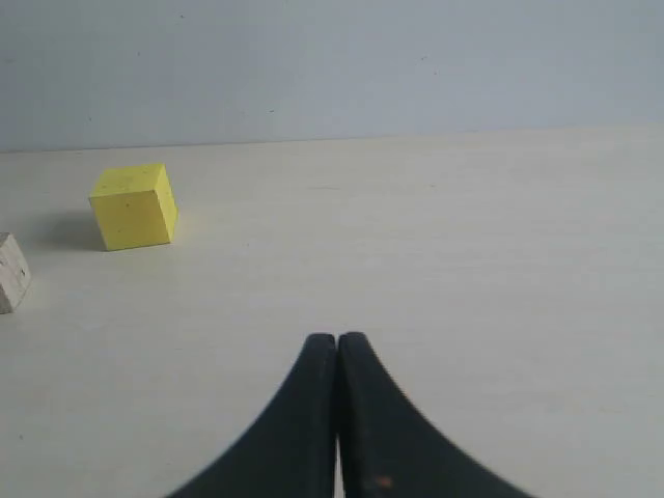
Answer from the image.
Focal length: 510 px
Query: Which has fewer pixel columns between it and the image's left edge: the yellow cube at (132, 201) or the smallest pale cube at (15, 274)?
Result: the smallest pale cube
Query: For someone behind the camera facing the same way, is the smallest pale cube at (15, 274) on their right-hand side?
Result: no
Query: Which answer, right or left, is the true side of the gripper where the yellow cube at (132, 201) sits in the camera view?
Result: left
